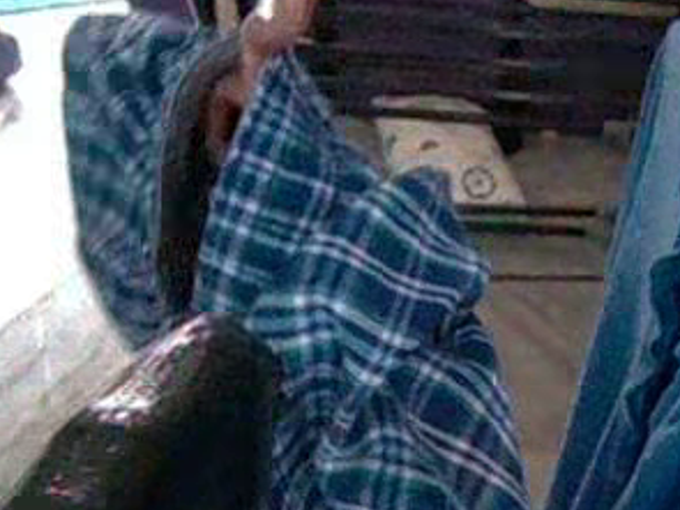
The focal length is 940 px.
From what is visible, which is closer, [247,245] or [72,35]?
[247,245]

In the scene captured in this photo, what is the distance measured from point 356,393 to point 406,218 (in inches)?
1.67

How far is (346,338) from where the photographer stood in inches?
8.43

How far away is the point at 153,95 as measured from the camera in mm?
279

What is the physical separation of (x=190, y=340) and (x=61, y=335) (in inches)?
49.85

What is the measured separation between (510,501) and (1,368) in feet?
3.803

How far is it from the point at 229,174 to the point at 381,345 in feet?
0.172

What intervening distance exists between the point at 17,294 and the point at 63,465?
137.1 cm

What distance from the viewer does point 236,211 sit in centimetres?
22.5

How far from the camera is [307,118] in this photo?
22.6 cm

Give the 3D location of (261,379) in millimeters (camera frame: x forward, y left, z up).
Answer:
(95, 7, -13)

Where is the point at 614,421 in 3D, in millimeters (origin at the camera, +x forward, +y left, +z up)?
(250, -76, -46)

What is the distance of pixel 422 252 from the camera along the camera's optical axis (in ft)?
0.718

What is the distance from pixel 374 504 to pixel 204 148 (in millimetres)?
99

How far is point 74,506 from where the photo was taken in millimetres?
67

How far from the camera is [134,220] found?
0.304m

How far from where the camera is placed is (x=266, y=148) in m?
0.222

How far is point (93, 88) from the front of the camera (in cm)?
30.6

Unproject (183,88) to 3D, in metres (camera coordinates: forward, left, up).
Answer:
(0.245, 0.037, 0.040)
